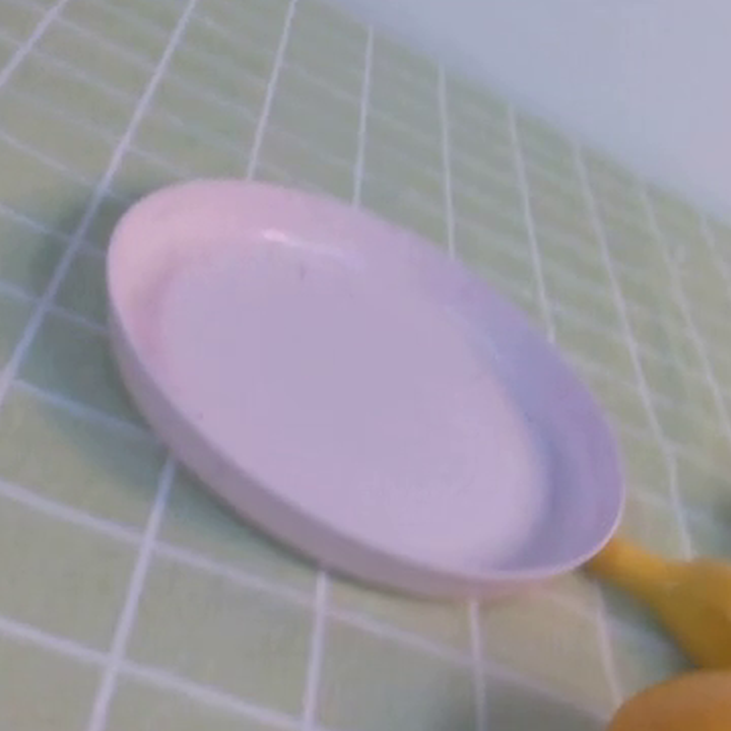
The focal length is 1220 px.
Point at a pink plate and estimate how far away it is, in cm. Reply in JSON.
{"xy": [340, 380], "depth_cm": 41.6}
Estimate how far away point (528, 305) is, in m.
0.551
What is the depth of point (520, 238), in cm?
61.0
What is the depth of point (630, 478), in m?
0.474
